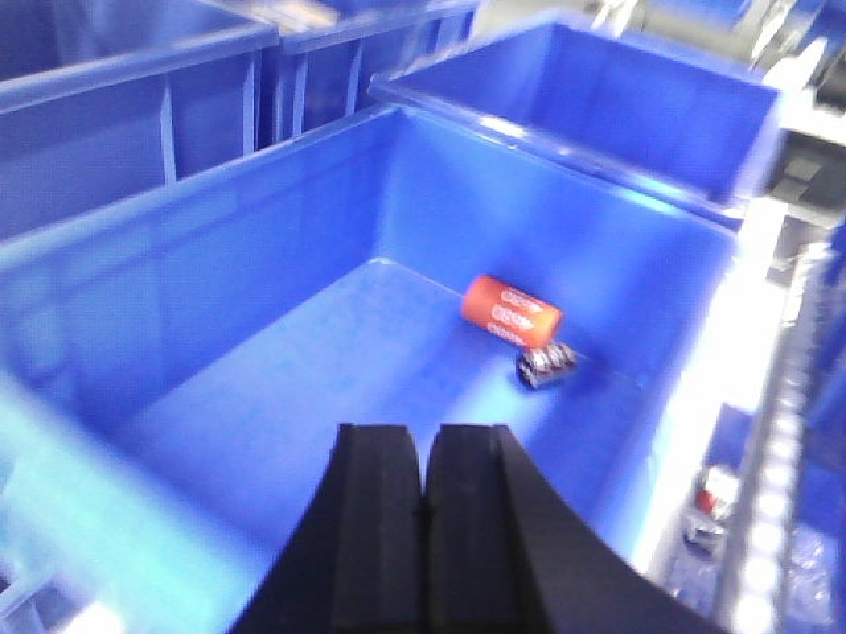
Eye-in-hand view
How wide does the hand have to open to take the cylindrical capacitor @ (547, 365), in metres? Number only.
0.028
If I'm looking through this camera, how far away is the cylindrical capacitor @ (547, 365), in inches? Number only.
21.6
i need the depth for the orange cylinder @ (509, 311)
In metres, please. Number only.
0.576
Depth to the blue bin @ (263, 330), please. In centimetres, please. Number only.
54.5
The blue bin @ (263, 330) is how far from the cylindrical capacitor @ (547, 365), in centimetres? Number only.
23.0
